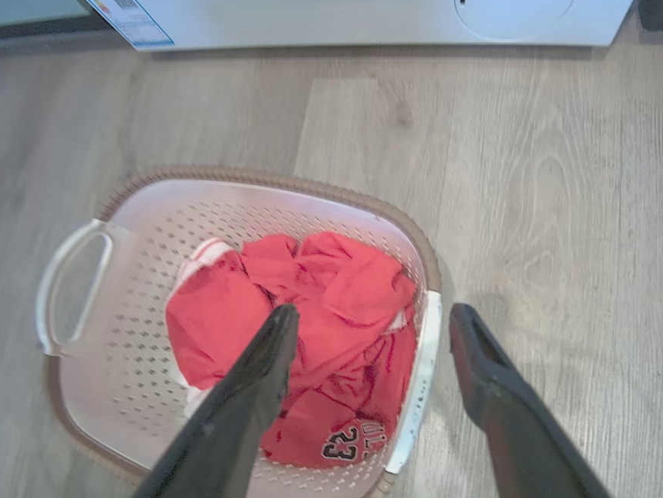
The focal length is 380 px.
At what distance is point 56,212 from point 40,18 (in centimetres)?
26.8

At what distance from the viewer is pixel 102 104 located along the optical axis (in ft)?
1.934

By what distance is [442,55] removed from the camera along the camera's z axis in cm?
44.6

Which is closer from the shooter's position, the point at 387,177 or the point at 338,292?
the point at 338,292

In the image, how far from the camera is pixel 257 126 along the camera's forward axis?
0.497 metres

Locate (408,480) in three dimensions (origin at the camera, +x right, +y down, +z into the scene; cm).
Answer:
(7.4, 22.4, 35.4)

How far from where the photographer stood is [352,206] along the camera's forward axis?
282mm

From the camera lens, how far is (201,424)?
71 millimetres

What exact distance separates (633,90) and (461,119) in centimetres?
19.2

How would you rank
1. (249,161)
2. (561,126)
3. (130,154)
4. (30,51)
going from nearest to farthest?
1. (561,126)
2. (249,161)
3. (130,154)
4. (30,51)

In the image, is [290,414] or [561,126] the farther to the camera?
[561,126]

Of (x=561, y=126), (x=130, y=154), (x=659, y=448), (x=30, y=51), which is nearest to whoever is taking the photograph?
(x=659, y=448)

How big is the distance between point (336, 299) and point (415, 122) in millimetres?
245

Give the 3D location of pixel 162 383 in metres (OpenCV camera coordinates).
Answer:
(-0.164, 0.131, 0.377)

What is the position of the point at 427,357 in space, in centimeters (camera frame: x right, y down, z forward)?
(6.1, 6.9, 23.5)

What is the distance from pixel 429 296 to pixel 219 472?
19.5 cm

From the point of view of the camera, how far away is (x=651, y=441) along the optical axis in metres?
0.306

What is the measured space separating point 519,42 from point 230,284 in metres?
0.400

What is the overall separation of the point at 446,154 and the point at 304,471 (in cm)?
34.7

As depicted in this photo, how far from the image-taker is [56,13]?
520mm

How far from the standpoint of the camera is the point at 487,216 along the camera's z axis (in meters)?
0.392

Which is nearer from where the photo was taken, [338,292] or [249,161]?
[338,292]

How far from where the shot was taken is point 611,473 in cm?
30.9
